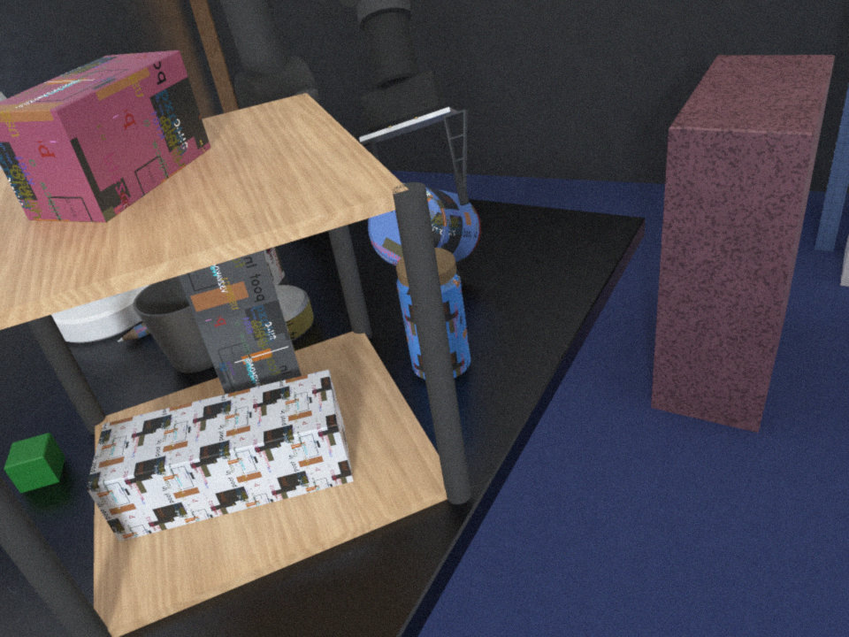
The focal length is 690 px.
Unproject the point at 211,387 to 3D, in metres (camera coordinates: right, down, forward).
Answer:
(-0.225, 0.072, 0.728)

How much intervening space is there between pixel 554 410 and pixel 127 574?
62.01 inches

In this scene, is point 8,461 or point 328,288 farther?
point 328,288

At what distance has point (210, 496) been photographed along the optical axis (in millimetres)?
565

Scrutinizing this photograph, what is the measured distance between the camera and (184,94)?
0.503 metres

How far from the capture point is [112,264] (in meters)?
0.393

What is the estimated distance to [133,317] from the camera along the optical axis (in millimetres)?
863

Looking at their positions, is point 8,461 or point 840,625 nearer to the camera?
point 8,461

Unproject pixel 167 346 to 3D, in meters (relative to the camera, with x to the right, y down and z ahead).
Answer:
(-0.278, 0.030, 0.746)

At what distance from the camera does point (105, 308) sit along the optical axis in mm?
848

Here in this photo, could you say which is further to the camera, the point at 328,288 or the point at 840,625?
the point at 840,625

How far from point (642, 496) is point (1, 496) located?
1.551m

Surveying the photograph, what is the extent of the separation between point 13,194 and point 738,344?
1610mm

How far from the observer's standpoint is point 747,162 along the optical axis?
144.8 centimetres

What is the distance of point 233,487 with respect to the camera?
56.5 centimetres

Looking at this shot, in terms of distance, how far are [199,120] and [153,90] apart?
0.166 feet

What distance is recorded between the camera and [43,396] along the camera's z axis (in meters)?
0.773

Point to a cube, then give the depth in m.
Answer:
[34, 463], 0.636 m
